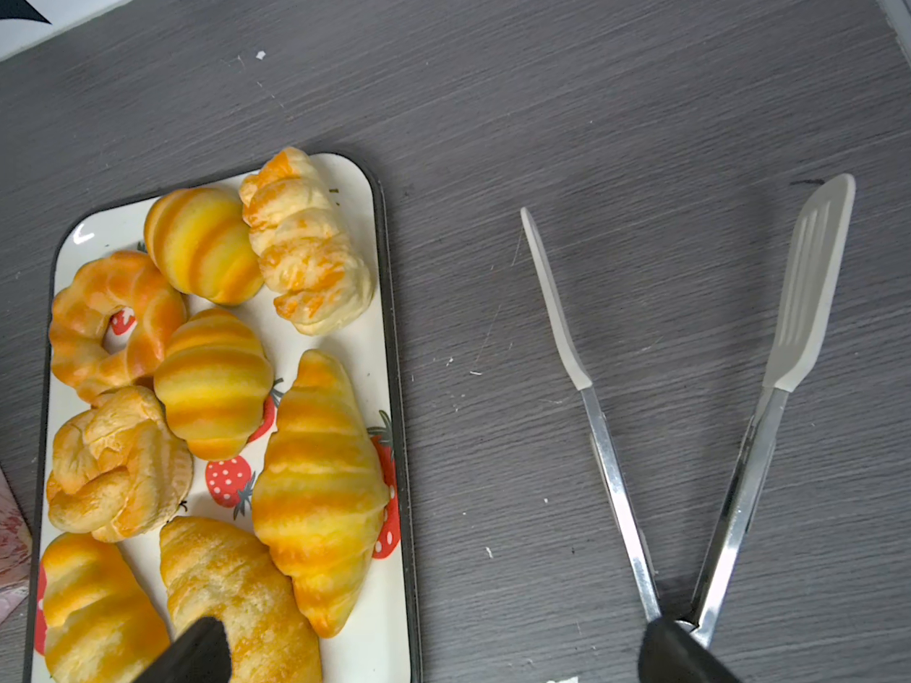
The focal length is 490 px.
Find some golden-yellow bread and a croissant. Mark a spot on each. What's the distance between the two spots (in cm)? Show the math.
Golden-yellow bread: at (224, 582), depth ≈ 27.0 cm
Croissant: at (316, 269), depth ≈ 28.5 cm
Gap in the image plane ≈ 17.2 cm
Depth gap = 28.5 − 27.0 = 1.5 cm
Distance = √(gap in the image plane² + depth gap²) = √(17.2² + 1.5²) = 17.3 cm
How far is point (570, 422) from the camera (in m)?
0.28
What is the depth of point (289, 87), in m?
0.38
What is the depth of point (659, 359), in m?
0.28
